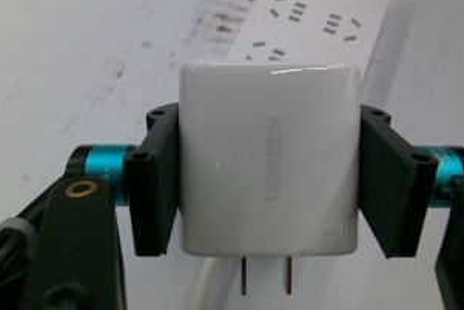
If the robot picked up the white UGREEN charger and carried it to the power strip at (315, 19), would that object end up farther from the camera or closer to it than where it started?
farther
If the fingers spread to 1 in, is the white UGREEN charger narrow enough for them?
no
With respect to the picture, does the power strip head down or up to reach the white UGREEN charger?
down
